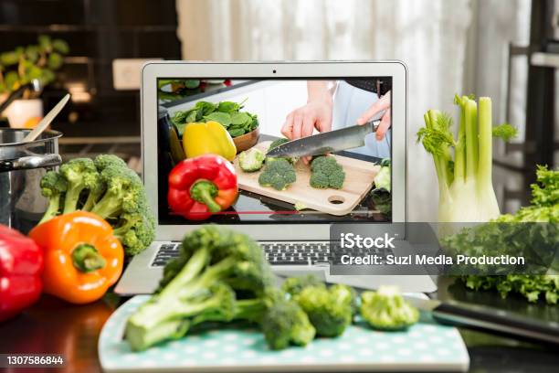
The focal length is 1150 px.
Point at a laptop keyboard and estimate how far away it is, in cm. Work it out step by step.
Location: (281, 252)
Endpoints: (155, 256), (389, 252)
Apparent size = sqrt((389 - 155)^2 + (256 - 252)^2) = 234 px
Physical size ≈ 27.6 cm
Depth = focal length * physical size / apparent size = 1150 * 27.6 / 234 = 135.6 cm
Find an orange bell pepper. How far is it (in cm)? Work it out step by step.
Location: (79, 256)
Endpoints: (60, 215), (97, 299)
Apparent size = sqrt((97 - 60)^2 + (299 - 215)^2) = 92 px
Physical size ≈ 9.7 cm
Depth = focal length * physical size / apparent size = 1150 * 9.7 / 92 = 121.2 cm
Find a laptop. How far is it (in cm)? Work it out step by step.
Location: (266, 207)
Endpoints: (142, 146), (406, 179)
Apparent size = sqrt((406 - 142)^2 + (179 - 146)^2) = 266 px
Physical size ≈ 32.5 cm
Depth = focal length * physical size / apparent size = 1150 * 32.5 / 266 = 140.5 cm
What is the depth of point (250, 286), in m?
1.12
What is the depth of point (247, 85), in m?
1.42
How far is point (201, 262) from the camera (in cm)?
112.0
